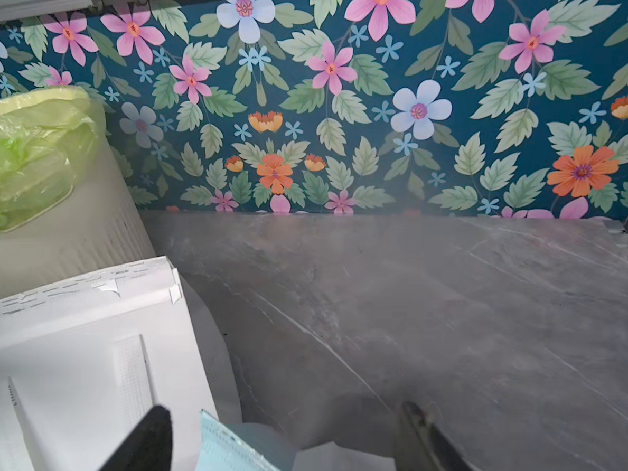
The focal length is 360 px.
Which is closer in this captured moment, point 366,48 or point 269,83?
point 366,48

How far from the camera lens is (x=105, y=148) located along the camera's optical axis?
41.7cm

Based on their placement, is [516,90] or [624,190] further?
[624,190]

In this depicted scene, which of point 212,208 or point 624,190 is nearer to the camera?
point 624,190

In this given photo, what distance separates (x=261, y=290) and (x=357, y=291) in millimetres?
153

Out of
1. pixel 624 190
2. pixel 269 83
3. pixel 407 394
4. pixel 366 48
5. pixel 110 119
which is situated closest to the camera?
pixel 407 394

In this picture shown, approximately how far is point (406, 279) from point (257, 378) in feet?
0.864

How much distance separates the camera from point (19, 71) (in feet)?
1.952

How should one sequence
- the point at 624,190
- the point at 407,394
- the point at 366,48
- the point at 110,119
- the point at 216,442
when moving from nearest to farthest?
the point at 216,442 < the point at 407,394 < the point at 366,48 < the point at 624,190 < the point at 110,119

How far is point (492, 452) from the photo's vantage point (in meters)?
0.405

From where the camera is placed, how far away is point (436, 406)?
1.445 ft

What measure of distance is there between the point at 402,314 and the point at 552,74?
35.1cm

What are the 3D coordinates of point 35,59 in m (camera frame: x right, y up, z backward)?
(-0.506, 0.298, -0.575)

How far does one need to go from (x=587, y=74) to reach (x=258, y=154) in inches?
18.70

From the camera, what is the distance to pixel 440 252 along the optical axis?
60.5cm

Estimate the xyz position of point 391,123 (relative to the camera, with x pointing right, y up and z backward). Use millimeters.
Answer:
(117, 164, -564)

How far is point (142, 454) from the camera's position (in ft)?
0.262

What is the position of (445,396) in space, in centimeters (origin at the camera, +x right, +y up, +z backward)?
(15.1, -17.6, -44.7)

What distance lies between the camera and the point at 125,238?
0.480 m

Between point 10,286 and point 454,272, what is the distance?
601mm

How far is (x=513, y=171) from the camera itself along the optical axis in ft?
1.923

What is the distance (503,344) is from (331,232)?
0.989ft

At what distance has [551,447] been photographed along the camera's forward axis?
1.333ft
